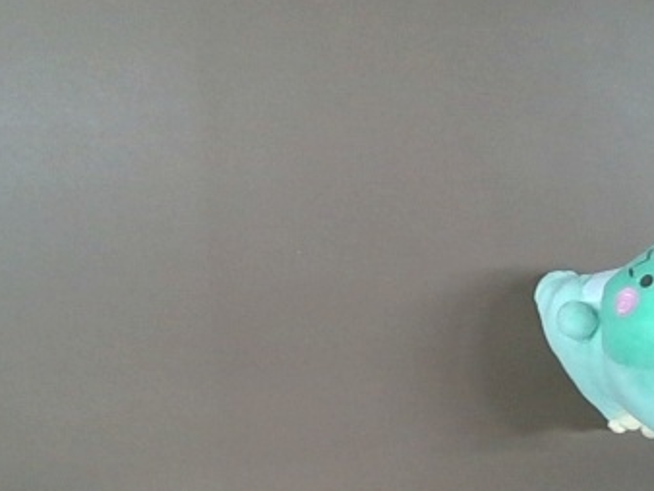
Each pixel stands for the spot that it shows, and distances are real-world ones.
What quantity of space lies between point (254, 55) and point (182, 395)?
26.7 cm

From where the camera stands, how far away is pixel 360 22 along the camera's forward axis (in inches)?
22.42

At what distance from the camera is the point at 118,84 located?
57.5 centimetres

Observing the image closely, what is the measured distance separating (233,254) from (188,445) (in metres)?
0.158

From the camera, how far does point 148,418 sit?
0.588 meters

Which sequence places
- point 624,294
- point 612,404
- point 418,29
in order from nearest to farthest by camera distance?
point 624,294 → point 612,404 → point 418,29

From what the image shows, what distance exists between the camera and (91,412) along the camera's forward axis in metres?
0.589

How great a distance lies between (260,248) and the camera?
0.580 metres

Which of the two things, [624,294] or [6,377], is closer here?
[624,294]

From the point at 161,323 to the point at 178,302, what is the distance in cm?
2.2

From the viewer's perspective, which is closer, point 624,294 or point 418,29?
point 624,294

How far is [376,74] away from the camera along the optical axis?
571mm

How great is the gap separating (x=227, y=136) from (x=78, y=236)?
0.139m

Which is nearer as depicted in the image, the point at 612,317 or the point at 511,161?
the point at 612,317

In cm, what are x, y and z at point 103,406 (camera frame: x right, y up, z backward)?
(-17.7, -12.9, -58.8)

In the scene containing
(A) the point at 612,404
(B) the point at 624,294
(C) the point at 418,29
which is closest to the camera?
(B) the point at 624,294

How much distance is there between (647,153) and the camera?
571 mm

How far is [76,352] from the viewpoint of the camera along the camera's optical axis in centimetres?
58.6

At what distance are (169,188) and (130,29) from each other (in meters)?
0.120

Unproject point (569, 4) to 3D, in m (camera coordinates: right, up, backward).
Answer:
(0.181, 0.178, -0.566)

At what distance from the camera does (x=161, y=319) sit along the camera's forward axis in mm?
584

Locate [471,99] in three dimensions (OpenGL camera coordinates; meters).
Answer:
(0.108, 0.109, -0.571)

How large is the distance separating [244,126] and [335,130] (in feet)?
0.225
